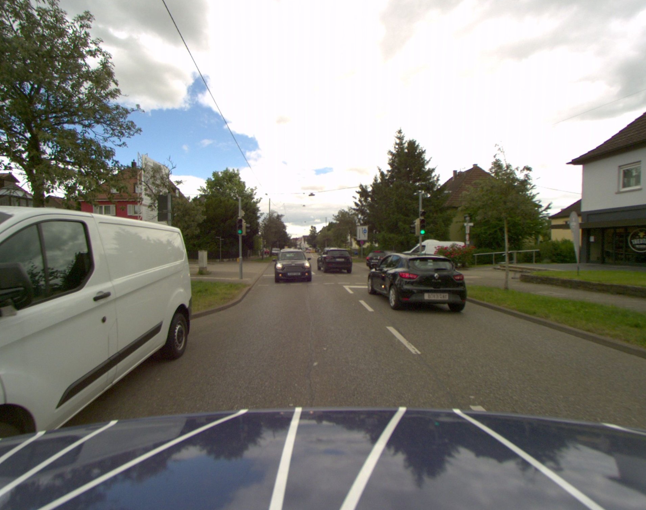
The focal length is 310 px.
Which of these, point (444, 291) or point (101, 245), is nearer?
point (101, 245)

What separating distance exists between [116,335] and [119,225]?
132 feet

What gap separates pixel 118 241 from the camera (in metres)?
3.15

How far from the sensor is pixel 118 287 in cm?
296

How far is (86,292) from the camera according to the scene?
2.48 meters

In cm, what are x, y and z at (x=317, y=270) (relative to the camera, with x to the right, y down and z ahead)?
(-51, 112, 2302)

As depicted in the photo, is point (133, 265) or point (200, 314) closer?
point (133, 265)

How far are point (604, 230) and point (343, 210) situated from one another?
2989cm

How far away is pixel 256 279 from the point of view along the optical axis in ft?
55.4

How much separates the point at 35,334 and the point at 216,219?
3110cm

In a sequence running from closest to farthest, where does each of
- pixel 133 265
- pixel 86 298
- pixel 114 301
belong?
pixel 86 298 < pixel 114 301 < pixel 133 265

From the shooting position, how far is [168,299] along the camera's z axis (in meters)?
4.05

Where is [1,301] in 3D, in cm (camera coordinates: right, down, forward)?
(-187, 27, 164)

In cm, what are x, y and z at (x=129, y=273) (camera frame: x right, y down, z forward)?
(-211, 20, 319)

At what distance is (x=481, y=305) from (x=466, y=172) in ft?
123

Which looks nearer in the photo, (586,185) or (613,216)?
(613,216)

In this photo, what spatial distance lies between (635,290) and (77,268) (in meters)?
13.0

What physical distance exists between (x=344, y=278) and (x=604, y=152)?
16.3 m

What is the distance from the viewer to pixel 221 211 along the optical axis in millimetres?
31101

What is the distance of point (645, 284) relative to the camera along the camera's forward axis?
1084 centimetres

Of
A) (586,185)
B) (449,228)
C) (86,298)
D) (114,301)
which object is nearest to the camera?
(86,298)

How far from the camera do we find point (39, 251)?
7.08ft

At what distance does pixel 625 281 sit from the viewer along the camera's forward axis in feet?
37.4
